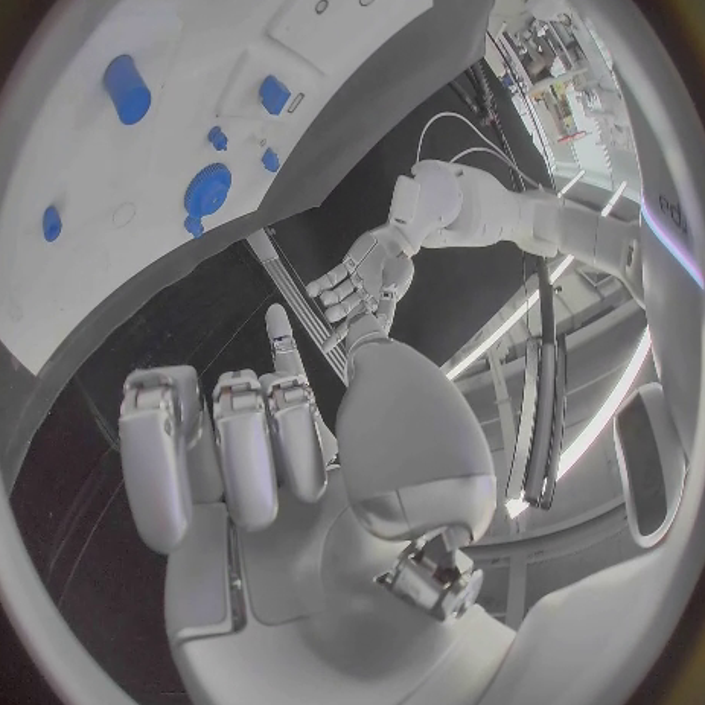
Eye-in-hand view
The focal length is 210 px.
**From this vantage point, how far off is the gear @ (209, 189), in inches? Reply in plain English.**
6.5 inches or so.

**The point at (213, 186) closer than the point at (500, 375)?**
Yes

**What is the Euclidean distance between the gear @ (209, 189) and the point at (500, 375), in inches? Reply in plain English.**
It comes to 123.8 inches.

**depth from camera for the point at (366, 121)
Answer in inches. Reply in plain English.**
That's 13.6 inches.

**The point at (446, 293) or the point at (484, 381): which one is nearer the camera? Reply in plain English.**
The point at (446, 293) is closest.

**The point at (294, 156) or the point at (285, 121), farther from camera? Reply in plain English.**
That would be the point at (294, 156).

